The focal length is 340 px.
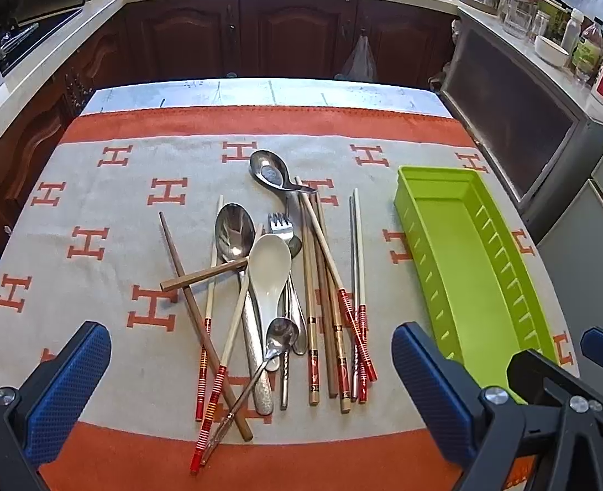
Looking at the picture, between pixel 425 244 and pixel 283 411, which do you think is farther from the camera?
pixel 425 244

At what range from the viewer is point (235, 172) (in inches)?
15.78

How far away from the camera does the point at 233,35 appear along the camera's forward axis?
881 mm

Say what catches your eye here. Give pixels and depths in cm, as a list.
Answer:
- white ceramic spoon (271, 269): 31.8 cm
- empty lime-green tray (470, 260): 35.7 cm
- grey cabinet (522, 128): 72.2 cm
- fork (281, 225): 35.5 cm

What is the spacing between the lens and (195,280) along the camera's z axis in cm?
29.4

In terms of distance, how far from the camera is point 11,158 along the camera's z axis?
37.9 cm

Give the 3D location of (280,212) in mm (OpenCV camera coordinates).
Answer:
(-23, -36, 373)

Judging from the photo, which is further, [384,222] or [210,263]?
[384,222]

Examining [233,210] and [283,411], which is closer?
[283,411]

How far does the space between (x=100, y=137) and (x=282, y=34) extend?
28.78 inches

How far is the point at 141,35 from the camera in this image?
813mm

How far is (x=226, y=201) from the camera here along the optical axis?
0.373 metres

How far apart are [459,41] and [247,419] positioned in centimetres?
119.9

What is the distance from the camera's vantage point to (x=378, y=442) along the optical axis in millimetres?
243

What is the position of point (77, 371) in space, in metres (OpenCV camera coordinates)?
(-0.063, 0.038, 0.078)

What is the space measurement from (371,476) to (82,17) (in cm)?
97.0

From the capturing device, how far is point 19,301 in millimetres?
264

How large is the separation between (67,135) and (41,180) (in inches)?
4.09
